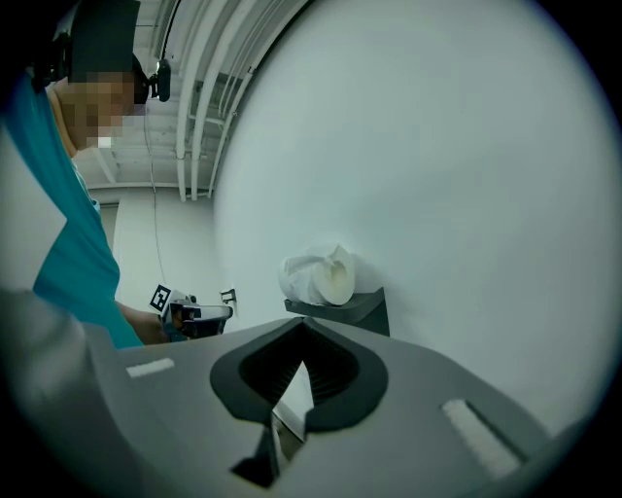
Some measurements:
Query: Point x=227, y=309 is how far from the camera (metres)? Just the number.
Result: 0.269
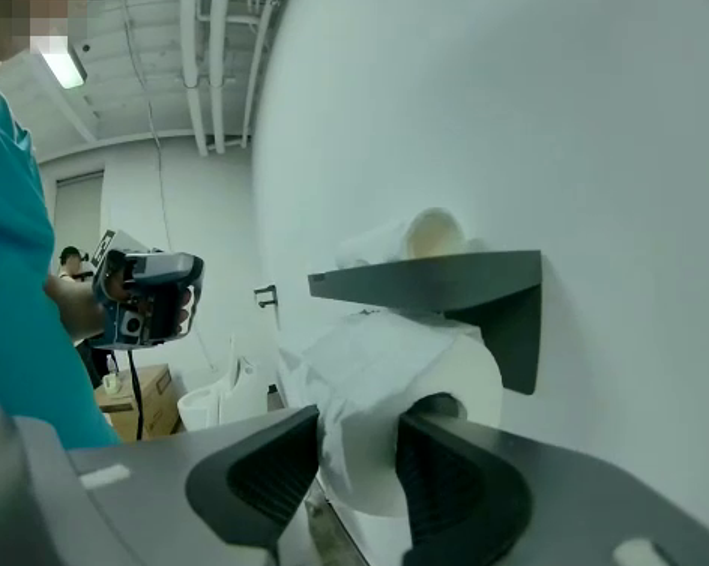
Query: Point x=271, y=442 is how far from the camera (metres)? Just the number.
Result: 0.071
